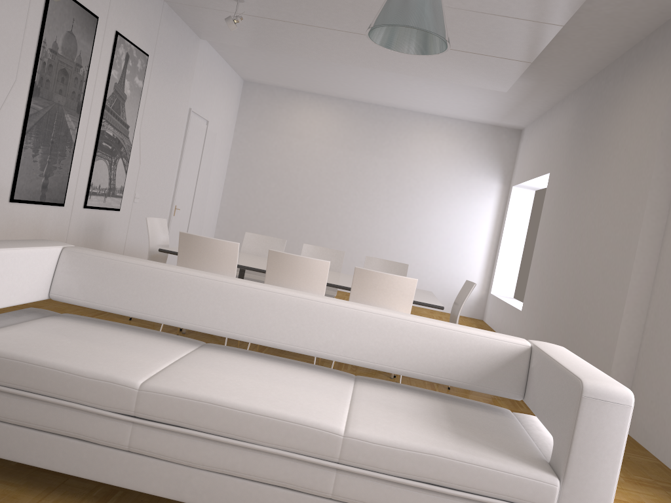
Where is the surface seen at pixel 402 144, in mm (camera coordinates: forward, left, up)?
(10642, -1218, 1740)

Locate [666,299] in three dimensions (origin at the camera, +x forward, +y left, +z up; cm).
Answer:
(449, -256, -47)

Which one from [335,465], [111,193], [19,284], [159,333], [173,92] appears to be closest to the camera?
[335,465]

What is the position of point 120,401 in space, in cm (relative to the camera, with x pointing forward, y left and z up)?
(208, 77, -58)

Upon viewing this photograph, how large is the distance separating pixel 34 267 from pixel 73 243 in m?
3.35

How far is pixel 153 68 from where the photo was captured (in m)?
6.69

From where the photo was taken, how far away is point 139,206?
7061mm

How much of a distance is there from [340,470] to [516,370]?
987mm

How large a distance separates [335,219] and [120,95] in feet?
17.6

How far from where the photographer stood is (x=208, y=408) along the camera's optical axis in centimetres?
205

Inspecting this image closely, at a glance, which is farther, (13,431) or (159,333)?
(159,333)

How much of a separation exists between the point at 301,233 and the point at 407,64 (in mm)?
4418

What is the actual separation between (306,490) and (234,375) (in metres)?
0.55

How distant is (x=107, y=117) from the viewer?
19.2 ft

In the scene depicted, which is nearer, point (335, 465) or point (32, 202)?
point (335, 465)

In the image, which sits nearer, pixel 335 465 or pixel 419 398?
pixel 335 465

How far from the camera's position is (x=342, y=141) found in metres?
10.7

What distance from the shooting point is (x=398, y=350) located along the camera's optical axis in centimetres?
262

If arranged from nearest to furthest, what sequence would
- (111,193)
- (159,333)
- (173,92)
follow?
(159,333) < (111,193) < (173,92)

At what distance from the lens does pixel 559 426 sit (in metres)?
2.08

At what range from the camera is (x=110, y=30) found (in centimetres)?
562

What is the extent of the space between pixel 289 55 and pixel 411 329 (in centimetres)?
673

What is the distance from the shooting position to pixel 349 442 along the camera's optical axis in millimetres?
2011
